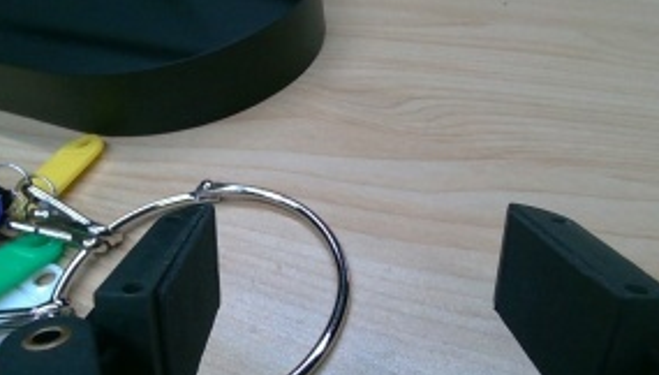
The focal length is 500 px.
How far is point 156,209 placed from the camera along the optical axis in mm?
176

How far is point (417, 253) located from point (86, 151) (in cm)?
13.5

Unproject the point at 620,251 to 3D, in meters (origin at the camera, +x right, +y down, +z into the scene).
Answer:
(0.086, 0.019, 0.148)

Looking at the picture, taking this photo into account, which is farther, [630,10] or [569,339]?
[630,10]

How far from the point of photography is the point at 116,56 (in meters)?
0.262

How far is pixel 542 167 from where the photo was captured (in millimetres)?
176

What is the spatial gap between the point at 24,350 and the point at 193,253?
2.9cm

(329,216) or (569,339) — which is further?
(329,216)

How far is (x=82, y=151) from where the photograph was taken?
197mm

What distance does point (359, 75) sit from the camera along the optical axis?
0.229 meters

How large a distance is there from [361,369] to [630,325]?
75 millimetres

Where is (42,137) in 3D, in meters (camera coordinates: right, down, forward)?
(-0.124, -0.021, 0.216)

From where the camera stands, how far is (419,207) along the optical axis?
16.8cm

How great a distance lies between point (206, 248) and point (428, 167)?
10.8cm

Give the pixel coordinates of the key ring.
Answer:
(292,292)

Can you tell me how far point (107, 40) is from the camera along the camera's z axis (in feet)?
0.903

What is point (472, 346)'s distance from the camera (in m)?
0.130

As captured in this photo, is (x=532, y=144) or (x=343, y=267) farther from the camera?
(x=532, y=144)
